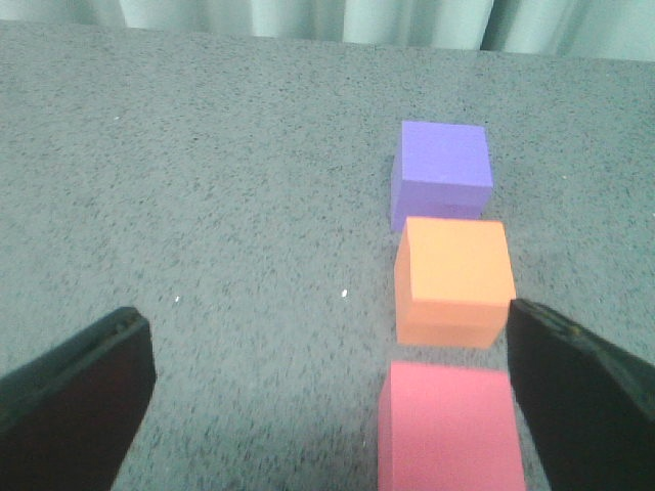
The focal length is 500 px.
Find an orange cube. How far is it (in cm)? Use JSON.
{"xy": [452, 279], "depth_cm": 28.3}
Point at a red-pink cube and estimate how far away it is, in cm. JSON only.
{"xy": [450, 423], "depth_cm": 23.6}
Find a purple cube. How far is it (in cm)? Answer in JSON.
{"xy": [440, 174], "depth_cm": 33.7}
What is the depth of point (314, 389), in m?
0.304
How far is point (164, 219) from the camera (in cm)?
38.0
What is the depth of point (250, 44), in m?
0.522
